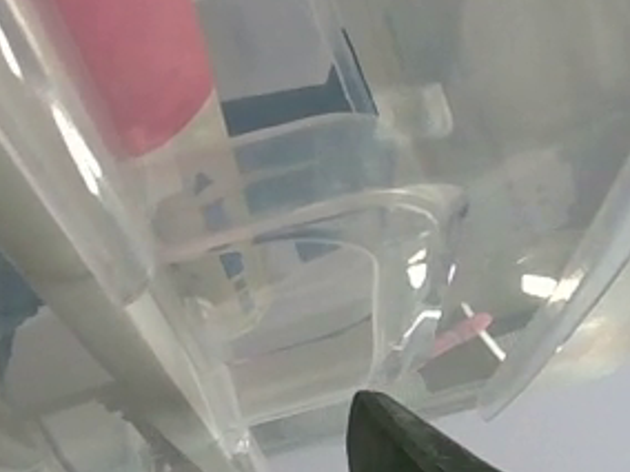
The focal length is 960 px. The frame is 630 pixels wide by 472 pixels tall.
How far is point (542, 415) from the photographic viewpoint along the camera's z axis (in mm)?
719

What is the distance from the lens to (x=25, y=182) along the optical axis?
0.261 ft

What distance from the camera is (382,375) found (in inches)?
6.67

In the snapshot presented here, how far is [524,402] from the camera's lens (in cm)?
70.9

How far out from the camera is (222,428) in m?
0.148

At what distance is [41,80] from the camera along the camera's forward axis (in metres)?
0.077

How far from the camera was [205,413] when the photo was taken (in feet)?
0.449

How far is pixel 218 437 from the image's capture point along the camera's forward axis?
0.481 feet
